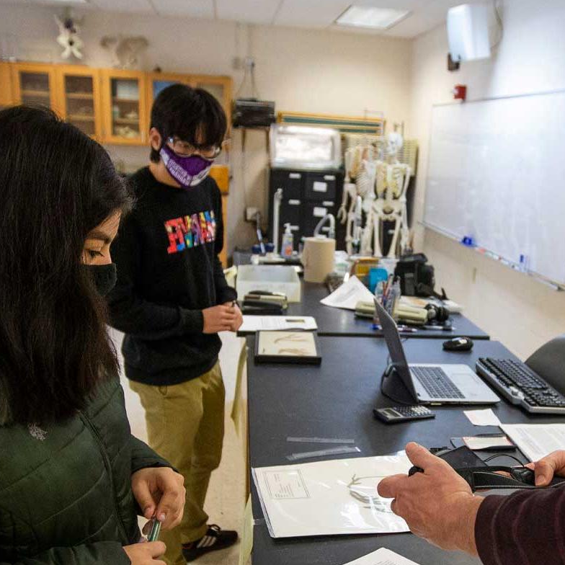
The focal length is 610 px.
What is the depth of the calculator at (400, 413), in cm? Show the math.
Opposite edges: (374, 416), (434, 412)
True size ≈ 16.5 cm
Size in the image = √((434 − 374)² + (416 − 412)²) = 60 px
Distance = focal length × true size ÷ size in the image = 610 × 16.5 ÷ 60 = 167.8 cm
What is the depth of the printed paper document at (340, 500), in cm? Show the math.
Opposite edges: (252, 481), (410, 464)
True size ≈ 32.6 cm
Size in the image = √((410 − 252)² + (481 − 464)²) = 159 px
Distance = focal length × true size ÷ size in the image = 610 × 32.6 ÷ 159 = 125.1 cm
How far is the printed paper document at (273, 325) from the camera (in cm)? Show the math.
Opposite edges: (241, 324), (317, 325)
True size ≈ 31.1 cm
Size in the image = √((317 − 241)² + (325 − 324)²) = 76 px
Distance = focal length × true size ÷ size in the image = 610 × 31.1 ÷ 76 = 249.6 cm
